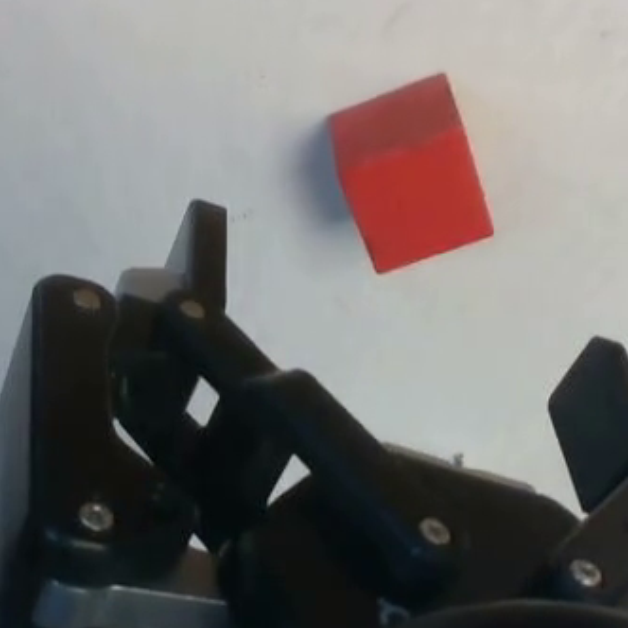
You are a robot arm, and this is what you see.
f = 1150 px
Looking at this photo, what's the depth of the cube?
A) 20 centimetres B) 43 centimetres
B
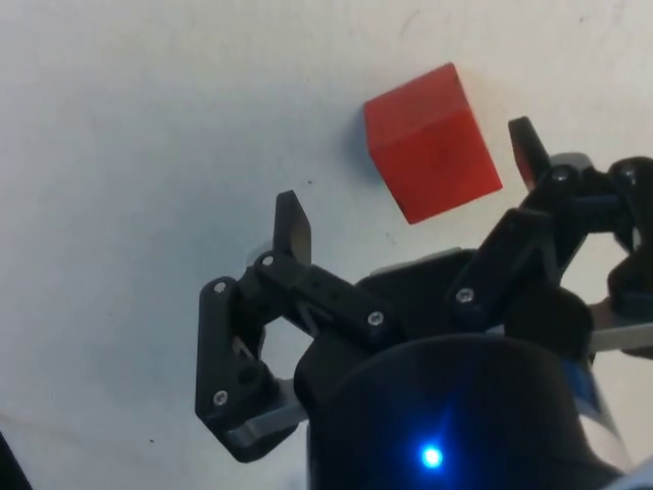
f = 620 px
Looking at this photo, what's the depth of the cube?
A) 49 centimetres B) 28 centimetres
B
